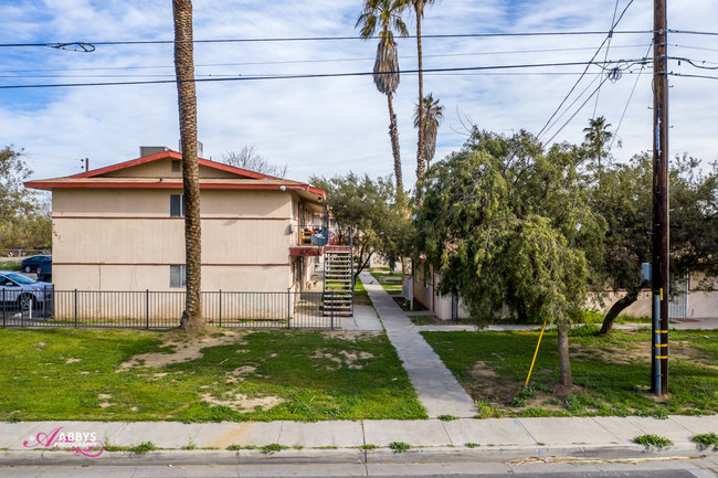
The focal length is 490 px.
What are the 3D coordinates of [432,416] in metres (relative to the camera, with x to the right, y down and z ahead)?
(1.27, 3.08, 8.48)

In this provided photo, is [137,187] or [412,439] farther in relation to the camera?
[137,187]

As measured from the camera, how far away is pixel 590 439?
7535mm

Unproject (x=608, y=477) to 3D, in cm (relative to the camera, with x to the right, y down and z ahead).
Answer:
(338, 324, 666)

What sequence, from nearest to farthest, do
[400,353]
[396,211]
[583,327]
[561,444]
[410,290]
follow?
[561,444]
[400,353]
[583,327]
[410,290]
[396,211]

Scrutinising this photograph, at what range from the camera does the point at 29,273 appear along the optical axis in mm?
36188

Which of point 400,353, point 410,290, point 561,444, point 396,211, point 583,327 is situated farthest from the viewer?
point 396,211

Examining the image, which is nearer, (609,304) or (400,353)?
(400,353)

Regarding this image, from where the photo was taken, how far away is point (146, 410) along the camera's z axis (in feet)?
27.9

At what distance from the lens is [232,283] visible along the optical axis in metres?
18.3

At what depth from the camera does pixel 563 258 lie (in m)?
8.89

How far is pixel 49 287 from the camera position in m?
18.0

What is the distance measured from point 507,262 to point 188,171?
956cm

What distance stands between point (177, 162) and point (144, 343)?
7314 mm

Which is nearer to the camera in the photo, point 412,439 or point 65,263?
point 412,439

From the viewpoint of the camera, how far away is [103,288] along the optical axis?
59.2ft

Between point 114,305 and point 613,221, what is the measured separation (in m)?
16.5

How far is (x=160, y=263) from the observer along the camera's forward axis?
18141 millimetres

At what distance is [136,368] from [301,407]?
4.81m

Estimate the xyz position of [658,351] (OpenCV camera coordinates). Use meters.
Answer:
(5.77, 2.17, 9.43)

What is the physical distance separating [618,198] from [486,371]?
538 cm

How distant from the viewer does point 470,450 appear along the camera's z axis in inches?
283

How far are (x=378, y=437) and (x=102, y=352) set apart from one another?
28.1ft
